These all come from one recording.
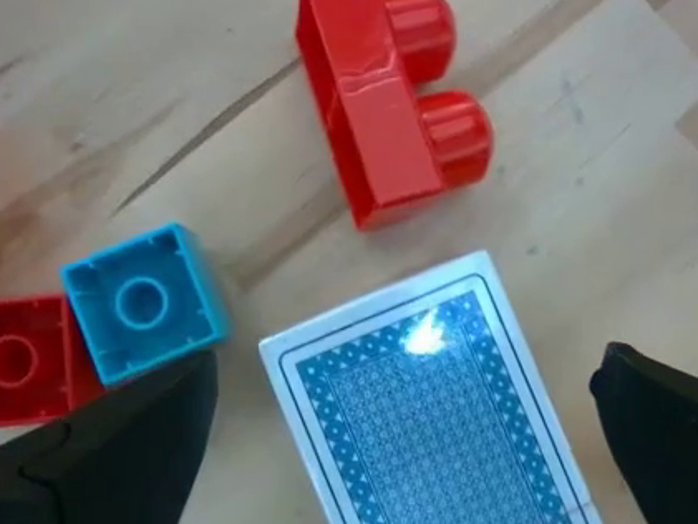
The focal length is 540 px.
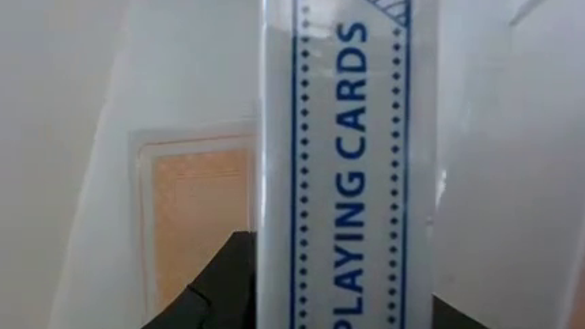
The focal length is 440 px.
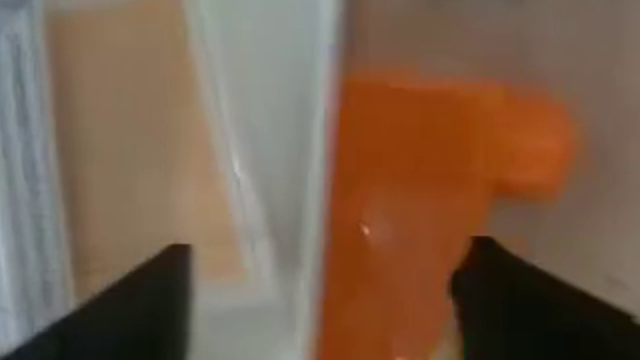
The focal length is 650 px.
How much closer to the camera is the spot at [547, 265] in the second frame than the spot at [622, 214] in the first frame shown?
1.4 inches
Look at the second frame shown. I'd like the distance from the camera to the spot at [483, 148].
about 5.0 inches
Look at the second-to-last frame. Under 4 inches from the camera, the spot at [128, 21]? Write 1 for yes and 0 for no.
0
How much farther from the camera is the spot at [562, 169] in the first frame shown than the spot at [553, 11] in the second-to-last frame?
1.4 inches
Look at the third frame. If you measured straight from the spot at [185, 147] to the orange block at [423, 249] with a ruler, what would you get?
about 2.8 inches
